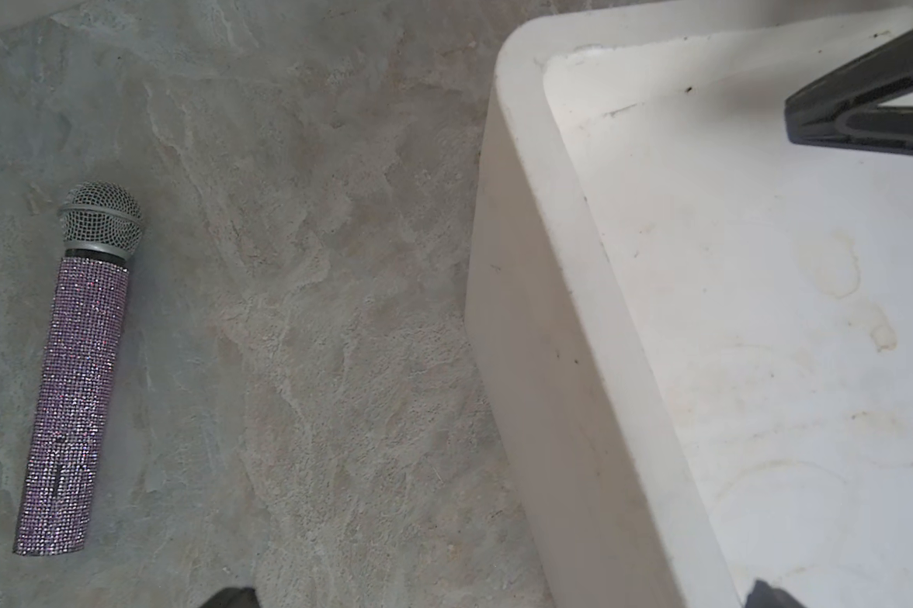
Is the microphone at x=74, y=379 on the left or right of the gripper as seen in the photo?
left
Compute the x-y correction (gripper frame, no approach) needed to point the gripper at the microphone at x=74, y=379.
left by 281 mm / down by 102 mm
